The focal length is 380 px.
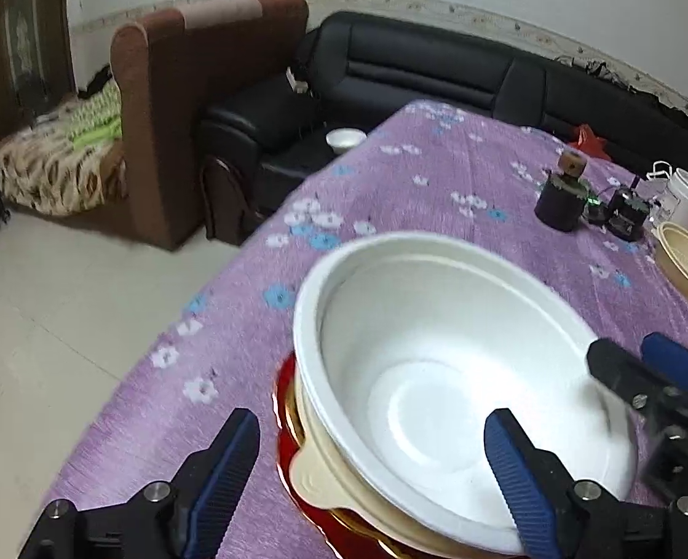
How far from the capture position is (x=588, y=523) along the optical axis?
0.175ft

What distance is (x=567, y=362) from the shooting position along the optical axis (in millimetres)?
161

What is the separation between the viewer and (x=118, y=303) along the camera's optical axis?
1.255 m

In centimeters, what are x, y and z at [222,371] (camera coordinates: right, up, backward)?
(-7.9, -5.8, -23.1)

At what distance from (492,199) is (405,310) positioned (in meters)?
0.316

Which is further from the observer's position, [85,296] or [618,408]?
[85,296]

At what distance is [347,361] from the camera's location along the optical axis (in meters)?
0.165

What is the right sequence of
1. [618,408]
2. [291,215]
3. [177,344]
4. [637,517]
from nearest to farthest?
1. [637,517]
2. [618,408]
3. [177,344]
4. [291,215]

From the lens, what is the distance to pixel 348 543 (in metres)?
0.126

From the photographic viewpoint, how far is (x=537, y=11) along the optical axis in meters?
1.190

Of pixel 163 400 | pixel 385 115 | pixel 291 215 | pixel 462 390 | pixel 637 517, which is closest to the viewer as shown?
pixel 637 517

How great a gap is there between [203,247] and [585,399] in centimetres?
151.0

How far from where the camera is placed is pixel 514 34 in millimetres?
1299

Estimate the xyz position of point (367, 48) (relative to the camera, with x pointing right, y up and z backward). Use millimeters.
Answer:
(78, 969, -1367)

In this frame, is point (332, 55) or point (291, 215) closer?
point (291, 215)

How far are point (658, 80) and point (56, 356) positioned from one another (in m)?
2.753

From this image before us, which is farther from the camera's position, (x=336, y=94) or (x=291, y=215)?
(x=336, y=94)

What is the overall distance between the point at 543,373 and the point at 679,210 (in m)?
0.516

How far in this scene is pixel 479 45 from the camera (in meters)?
1.259

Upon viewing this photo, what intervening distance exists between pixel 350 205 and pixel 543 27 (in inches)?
62.86

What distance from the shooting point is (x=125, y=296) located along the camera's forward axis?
127.9 centimetres

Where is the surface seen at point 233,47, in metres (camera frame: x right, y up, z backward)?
(-0.425, 0.878, -1.192)

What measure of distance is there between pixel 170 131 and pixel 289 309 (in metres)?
1.165
